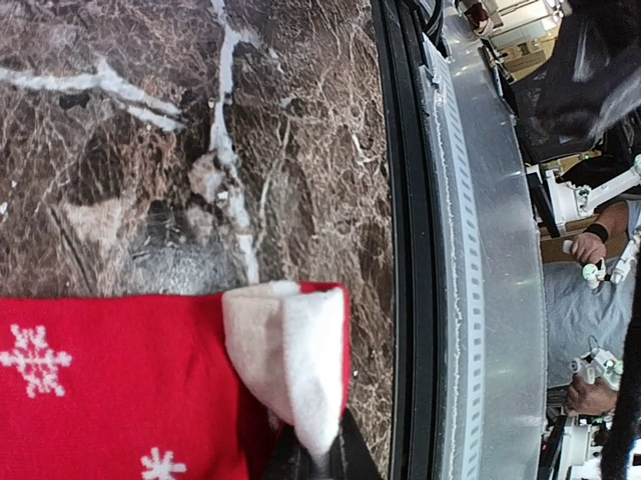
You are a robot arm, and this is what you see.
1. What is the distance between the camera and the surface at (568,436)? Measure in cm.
It's about 58.3 cm away.
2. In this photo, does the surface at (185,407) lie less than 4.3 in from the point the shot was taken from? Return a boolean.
True
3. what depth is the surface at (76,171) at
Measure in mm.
About 68 mm from the camera.
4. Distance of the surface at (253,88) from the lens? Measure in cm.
11.5 cm, roughly.
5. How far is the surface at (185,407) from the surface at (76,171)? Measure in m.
About 0.062 m apart.
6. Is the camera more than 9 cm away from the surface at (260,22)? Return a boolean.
True
